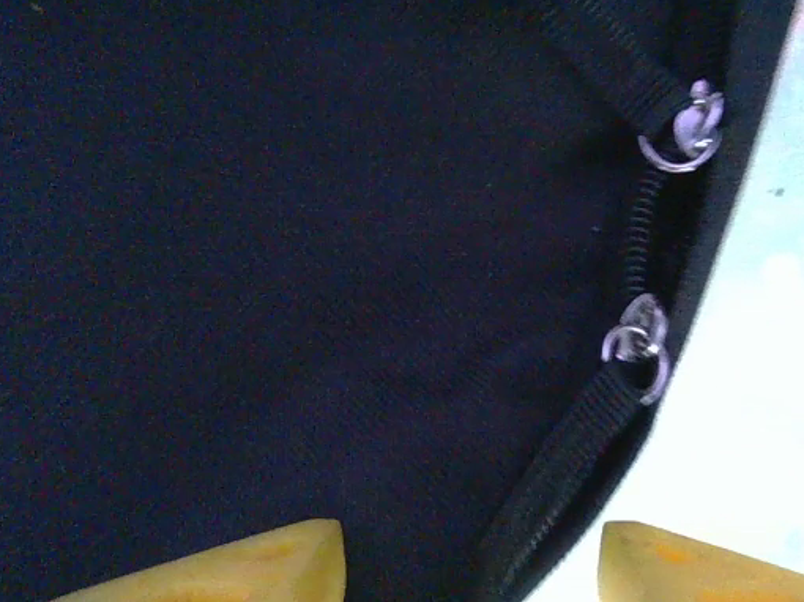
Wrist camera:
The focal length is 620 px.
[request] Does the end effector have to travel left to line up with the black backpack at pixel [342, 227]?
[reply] yes
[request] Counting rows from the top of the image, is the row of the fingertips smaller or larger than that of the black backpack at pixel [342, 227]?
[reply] larger
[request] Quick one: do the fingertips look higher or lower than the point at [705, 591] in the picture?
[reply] higher
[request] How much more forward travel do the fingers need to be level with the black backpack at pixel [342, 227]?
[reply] 4.8 centimetres
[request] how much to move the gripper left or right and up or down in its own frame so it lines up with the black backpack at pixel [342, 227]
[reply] left: 2.6 centimetres / up: 2.8 centimetres
